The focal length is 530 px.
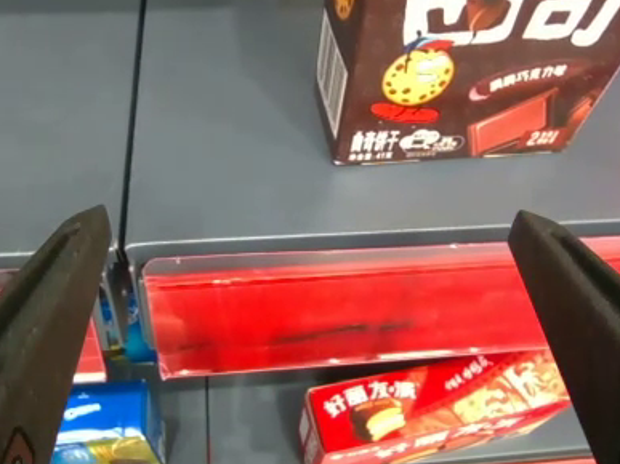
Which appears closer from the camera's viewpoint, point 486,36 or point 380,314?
point 486,36

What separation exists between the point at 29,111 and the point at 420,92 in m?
0.146

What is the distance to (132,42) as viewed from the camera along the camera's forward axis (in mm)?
223

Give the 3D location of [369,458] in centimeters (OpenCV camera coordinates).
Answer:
(4.9, 19.0, 43.4)

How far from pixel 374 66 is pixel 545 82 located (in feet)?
0.192

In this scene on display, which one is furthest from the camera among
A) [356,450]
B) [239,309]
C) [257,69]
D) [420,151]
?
[356,450]

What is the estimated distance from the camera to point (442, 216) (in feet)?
0.596

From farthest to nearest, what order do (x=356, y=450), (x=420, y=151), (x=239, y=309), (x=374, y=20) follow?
(x=356, y=450) → (x=420, y=151) → (x=239, y=309) → (x=374, y=20)

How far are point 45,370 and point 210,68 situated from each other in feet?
0.533

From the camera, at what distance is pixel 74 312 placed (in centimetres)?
9.6

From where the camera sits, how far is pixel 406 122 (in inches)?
6.95

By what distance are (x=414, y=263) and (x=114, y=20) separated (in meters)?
0.172

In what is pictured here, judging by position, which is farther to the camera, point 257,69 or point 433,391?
point 433,391

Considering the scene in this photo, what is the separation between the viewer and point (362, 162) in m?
0.189

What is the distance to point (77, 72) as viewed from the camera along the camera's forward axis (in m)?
0.209

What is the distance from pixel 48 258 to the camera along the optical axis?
0.313 feet

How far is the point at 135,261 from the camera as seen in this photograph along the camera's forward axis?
0.542 feet

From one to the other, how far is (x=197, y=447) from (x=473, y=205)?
16.17 inches

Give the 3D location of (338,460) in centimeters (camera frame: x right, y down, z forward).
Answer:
(2.3, 18.6, 42.1)

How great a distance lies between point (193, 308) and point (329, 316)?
4.5 centimetres

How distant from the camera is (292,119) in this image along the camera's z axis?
203 millimetres

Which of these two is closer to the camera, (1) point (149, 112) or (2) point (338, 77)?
(2) point (338, 77)

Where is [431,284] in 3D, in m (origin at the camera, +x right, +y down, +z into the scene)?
(0.040, 0.017, 0.173)
